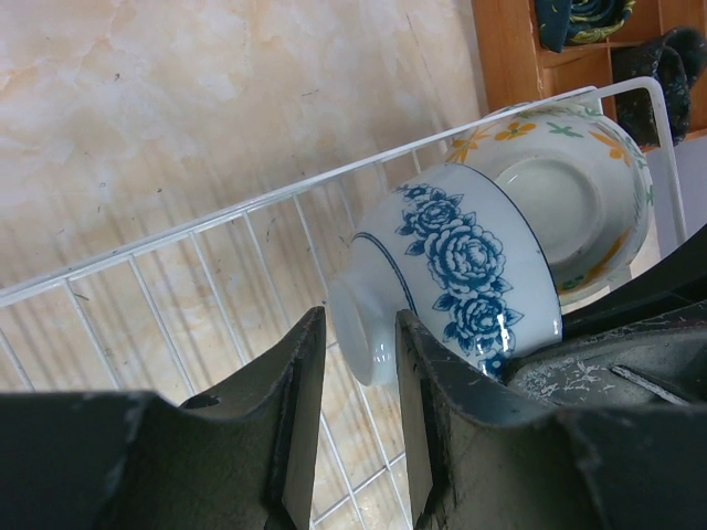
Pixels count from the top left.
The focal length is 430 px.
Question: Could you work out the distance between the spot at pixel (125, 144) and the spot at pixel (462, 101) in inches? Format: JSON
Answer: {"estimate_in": 9.2}

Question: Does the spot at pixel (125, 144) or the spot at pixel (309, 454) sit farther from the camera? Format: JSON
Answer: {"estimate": "spot at pixel (125, 144)"}

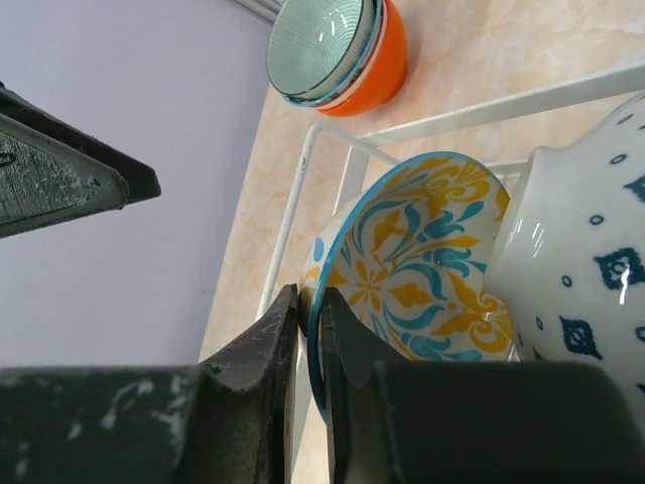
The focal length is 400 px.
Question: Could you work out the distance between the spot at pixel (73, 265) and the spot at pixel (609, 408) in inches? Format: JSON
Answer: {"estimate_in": 27.0}

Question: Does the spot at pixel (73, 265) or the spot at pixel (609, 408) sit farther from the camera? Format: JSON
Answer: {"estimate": "spot at pixel (73, 265)"}

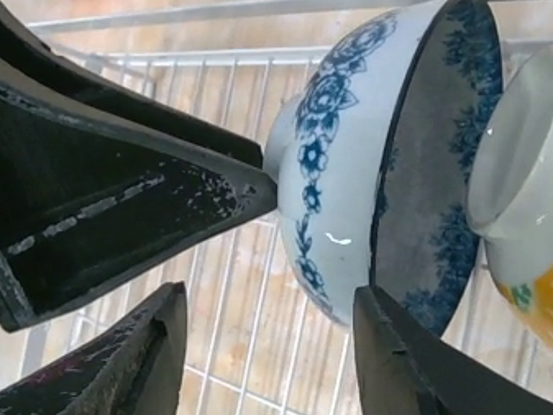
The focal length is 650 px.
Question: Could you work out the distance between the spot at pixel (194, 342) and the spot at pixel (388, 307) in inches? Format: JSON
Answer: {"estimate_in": 12.0}

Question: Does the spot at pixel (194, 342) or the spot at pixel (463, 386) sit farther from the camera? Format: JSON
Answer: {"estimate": "spot at pixel (194, 342)"}

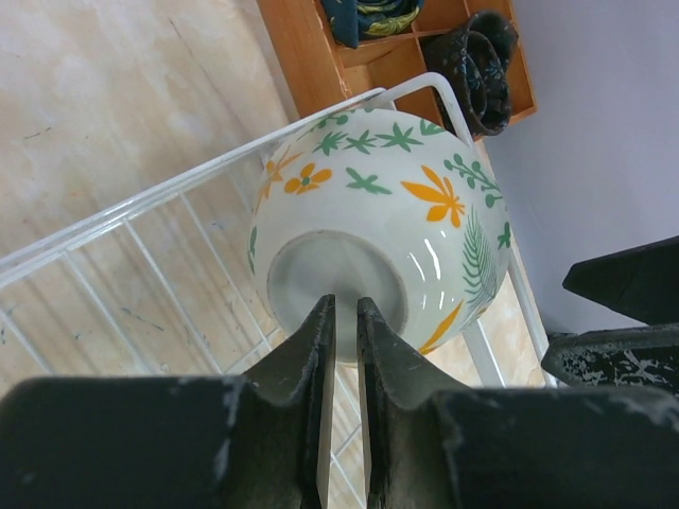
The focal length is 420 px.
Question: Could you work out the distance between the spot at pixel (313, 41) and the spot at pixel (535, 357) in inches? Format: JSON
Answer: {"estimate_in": 16.6}

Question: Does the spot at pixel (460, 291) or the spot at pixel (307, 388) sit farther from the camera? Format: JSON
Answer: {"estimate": "spot at pixel (460, 291)"}

